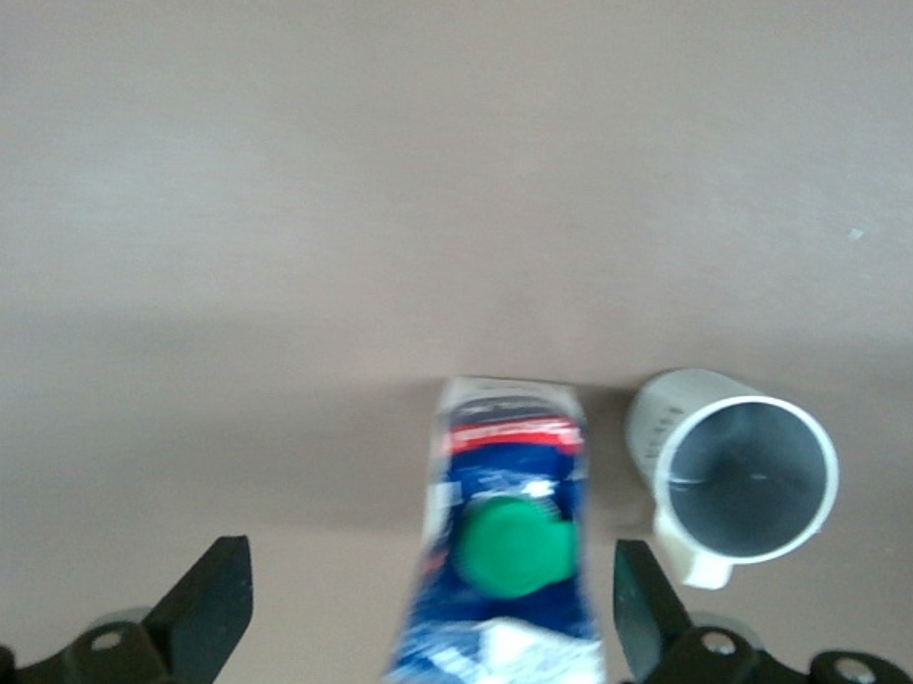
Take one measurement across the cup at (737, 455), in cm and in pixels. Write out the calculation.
True size ≈ 8.0 cm
Opposite edges: (655, 499), (811, 417)
Size in pixels = √((811 - 655)² + (499 - 417)²) = 176 px
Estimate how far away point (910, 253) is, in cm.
36.2
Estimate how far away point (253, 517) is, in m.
0.410
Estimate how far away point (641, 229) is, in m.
0.370
